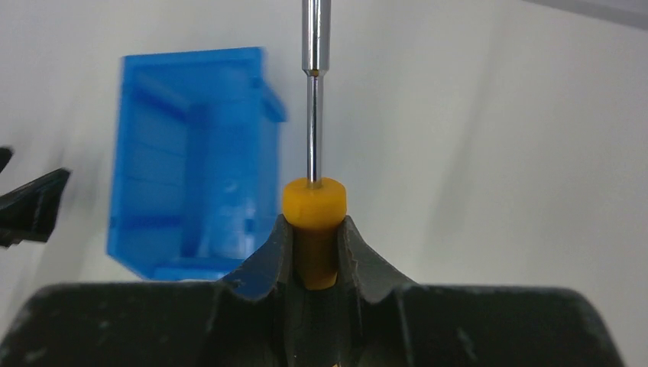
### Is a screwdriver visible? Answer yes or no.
yes

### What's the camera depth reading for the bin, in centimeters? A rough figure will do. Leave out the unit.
43

